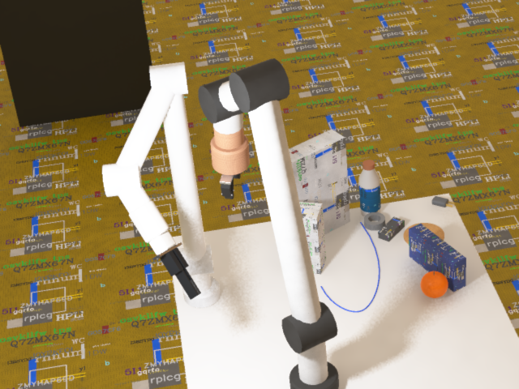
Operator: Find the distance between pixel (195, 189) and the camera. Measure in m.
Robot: 2.72 m
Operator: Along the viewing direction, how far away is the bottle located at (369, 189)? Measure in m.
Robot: 3.08 m
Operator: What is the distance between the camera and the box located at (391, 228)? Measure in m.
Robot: 3.05 m
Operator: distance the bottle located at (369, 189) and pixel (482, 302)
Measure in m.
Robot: 0.44 m
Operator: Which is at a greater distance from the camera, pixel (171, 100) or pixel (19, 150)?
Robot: Pixel (19, 150)
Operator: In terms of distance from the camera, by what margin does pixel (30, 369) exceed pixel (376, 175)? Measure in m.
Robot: 0.65 m
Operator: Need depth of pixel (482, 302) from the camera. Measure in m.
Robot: 2.82 m
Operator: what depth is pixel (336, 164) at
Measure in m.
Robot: 3.00 m
